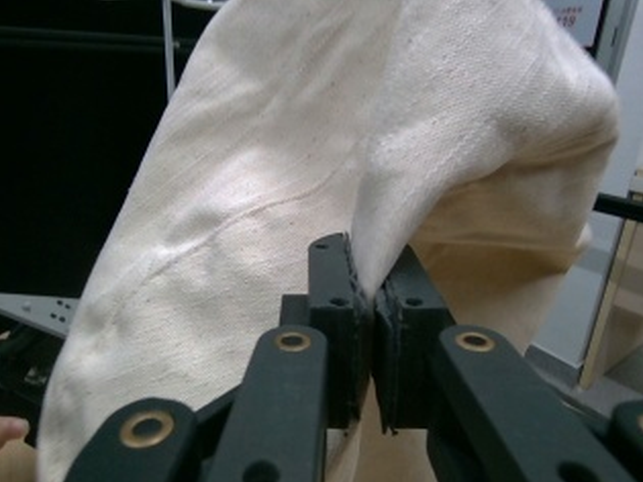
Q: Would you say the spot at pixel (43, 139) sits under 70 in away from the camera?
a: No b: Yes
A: b: Yes
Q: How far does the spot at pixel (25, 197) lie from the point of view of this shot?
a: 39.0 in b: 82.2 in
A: a: 39.0 in
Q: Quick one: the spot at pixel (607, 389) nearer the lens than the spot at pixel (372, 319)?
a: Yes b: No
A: b: No
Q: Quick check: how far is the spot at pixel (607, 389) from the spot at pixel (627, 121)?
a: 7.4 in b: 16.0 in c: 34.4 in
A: c: 34.4 in
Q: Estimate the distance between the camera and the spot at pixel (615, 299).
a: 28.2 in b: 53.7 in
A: b: 53.7 in
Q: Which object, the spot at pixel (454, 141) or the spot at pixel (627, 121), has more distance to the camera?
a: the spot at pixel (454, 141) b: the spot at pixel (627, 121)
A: b: the spot at pixel (627, 121)
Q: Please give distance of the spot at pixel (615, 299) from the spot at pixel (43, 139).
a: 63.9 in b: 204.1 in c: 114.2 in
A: a: 63.9 in
